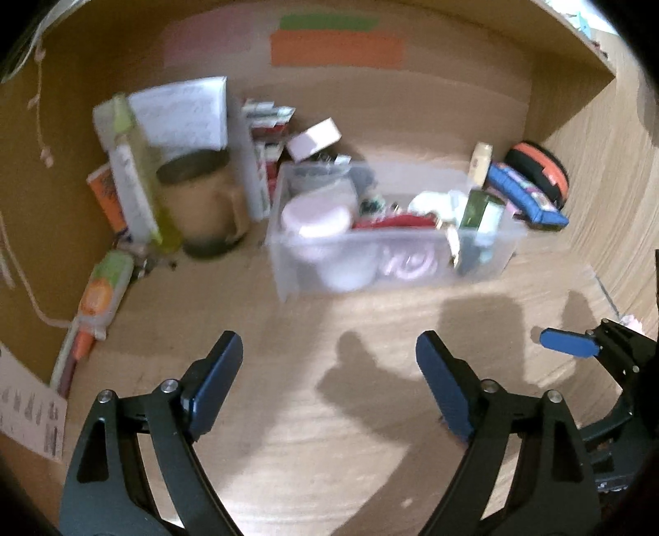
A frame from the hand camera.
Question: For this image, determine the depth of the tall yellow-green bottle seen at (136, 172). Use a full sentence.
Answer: The tall yellow-green bottle seen at (136, 172) has a depth from the camera of 202 millimetres.

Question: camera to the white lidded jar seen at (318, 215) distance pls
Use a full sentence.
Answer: The white lidded jar seen at (318, 215) is at a depth of 207 millimetres.

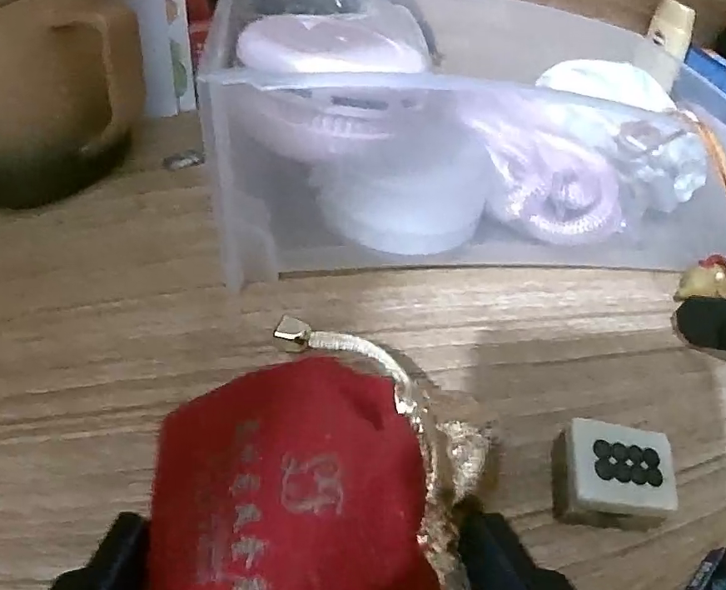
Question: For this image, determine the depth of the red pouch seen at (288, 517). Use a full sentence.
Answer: The red pouch seen at (288, 517) has a depth from the camera of 87 millimetres.

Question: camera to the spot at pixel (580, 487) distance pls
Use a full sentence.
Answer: The spot at pixel (580, 487) is at a depth of 111 millimetres.

